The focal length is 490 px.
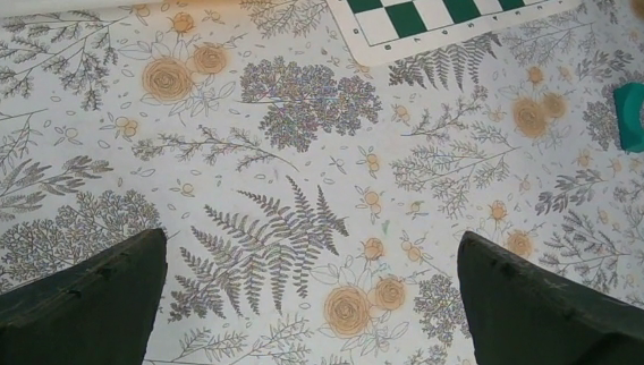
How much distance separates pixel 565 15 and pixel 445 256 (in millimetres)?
353

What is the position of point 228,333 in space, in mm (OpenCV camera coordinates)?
(-69, 111, 358)

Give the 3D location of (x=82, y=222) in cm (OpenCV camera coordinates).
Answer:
(-17.1, 2.9, 34.5)

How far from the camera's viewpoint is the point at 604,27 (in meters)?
0.599

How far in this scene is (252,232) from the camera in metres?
0.384

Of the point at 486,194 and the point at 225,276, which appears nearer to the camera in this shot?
the point at 225,276

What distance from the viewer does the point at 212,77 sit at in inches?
16.06

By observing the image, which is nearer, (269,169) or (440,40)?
(269,169)

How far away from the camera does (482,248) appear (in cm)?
12.7

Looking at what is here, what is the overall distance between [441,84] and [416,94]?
3.3 cm

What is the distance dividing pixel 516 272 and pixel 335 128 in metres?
0.335

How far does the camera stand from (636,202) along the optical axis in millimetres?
535

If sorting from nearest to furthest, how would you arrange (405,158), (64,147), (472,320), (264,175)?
(472,320)
(64,147)
(264,175)
(405,158)

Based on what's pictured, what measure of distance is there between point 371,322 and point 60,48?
32.7 cm

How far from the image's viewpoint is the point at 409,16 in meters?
0.497

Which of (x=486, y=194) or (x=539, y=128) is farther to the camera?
(x=539, y=128)

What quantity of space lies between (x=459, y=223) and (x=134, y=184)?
0.284 metres

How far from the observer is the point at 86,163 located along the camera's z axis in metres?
0.356

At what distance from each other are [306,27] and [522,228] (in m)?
0.281

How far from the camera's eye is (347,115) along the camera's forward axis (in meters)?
0.442

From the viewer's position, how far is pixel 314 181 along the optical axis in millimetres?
413

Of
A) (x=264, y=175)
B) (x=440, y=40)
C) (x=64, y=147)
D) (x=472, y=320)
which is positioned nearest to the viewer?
(x=472, y=320)

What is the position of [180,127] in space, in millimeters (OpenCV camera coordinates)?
(-113, -44, 387)
